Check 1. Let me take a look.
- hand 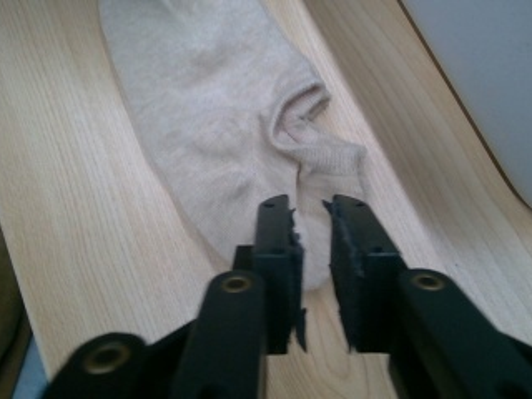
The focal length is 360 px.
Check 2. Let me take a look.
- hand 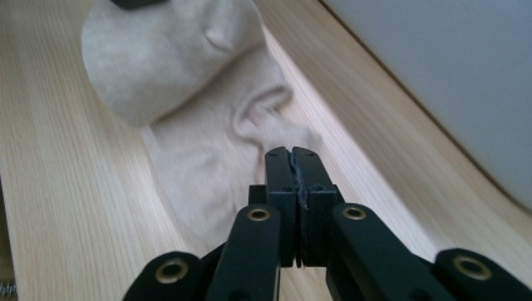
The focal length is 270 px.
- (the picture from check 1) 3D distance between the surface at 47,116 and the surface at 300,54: 12.8 cm
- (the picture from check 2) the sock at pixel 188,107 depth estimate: 15.6 cm
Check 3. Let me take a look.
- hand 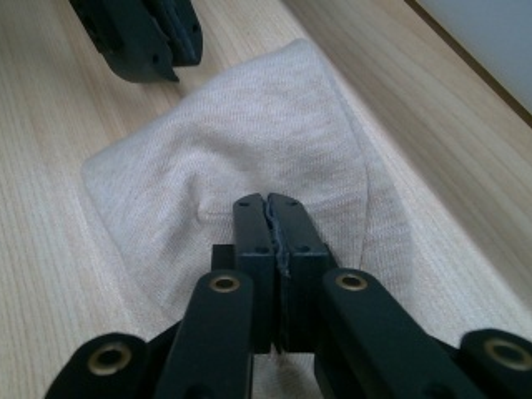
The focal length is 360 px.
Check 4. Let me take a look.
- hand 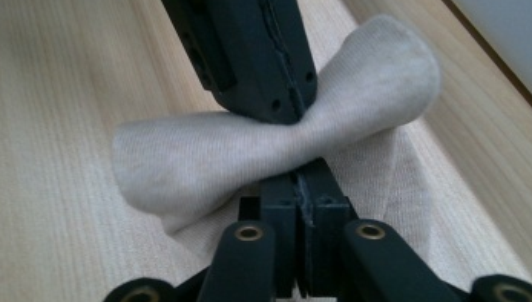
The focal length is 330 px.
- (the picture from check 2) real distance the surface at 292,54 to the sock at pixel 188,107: 7.4 cm
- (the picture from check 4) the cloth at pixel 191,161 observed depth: 7.1 cm
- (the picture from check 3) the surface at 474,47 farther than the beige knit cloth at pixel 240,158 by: 4.0 cm
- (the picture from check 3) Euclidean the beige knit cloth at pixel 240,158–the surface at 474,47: 10.3 cm
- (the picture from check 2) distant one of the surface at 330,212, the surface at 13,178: The surface at 13,178
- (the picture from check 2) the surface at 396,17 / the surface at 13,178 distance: 21.6 cm
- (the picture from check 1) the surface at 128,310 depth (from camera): 16.0 cm
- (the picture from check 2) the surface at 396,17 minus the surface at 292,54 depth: -3.8 cm
